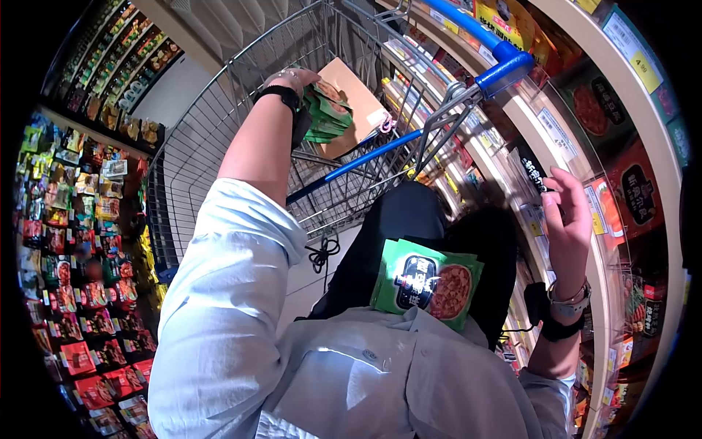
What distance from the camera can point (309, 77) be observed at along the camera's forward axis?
32.5cm

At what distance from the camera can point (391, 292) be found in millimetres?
345

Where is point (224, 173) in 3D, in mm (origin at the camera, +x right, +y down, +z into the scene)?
(-123, -41, 182)

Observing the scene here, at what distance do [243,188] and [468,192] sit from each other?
0.621 meters

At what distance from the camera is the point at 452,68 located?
406mm

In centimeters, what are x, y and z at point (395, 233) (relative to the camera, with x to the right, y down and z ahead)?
(7.2, 2.9, 39.7)

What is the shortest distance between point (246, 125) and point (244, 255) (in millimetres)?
143

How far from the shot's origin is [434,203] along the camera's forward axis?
1.407 feet

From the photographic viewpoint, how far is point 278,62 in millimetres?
516

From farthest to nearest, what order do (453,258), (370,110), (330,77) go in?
(330,77)
(370,110)
(453,258)

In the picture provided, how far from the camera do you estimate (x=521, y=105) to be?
0.237 metres

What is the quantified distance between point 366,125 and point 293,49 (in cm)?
35.6

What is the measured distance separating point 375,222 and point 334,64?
41.3 centimetres

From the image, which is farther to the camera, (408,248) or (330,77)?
(330,77)

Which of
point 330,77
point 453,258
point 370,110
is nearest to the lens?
point 453,258

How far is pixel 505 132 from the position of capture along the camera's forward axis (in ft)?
1.329

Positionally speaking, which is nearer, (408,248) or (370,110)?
(408,248)

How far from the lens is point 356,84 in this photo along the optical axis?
1.468 feet

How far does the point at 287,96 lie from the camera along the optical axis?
10.13 inches

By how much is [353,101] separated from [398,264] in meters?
0.357

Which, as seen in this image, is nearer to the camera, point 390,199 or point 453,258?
point 453,258

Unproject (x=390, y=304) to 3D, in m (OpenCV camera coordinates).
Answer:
(0.057, 0.140, 0.341)

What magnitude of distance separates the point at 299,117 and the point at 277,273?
0.780 feet
